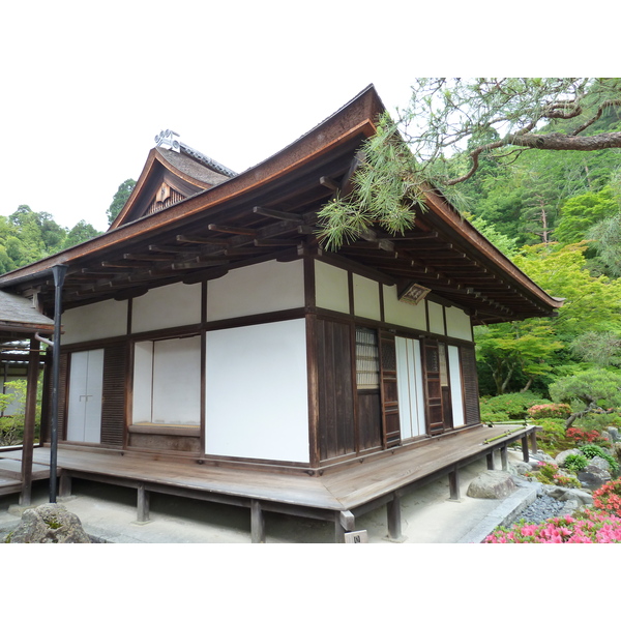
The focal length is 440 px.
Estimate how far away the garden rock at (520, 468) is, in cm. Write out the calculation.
Opposite edges: (508, 468), (532, 468)
True span: about 38.4 cm
Apparent span = 532 - 508 = 24 px
Depth = focal length * true span / apparent span = 440 * 38.4 / 24 = 704.0 cm
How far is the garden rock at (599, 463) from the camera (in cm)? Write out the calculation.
Opposite edges: (589, 460), (613, 469)
True span: about 44.4 cm
Apparent span = sqrt((613 - 589)^2 + (469 - 460)^2) = 26 px
Depth = focal length * true span / apparent span = 440 * 44.4 / 26 = 751.4 cm
